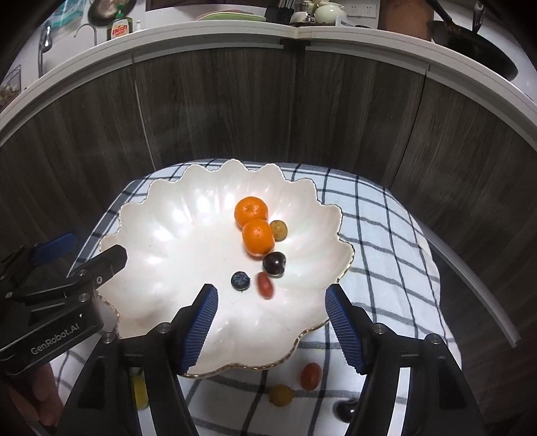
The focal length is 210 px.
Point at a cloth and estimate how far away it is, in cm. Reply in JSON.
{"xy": [392, 279], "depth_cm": 23.9}
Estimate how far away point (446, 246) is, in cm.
34.5
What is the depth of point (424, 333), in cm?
17.8
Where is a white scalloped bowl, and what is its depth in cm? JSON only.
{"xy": [181, 238], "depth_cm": 27.5}
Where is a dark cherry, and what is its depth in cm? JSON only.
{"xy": [275, 261], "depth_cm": 23.0}
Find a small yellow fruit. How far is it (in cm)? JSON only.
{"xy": [278, 227], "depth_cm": 26.5}
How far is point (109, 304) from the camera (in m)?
0.141
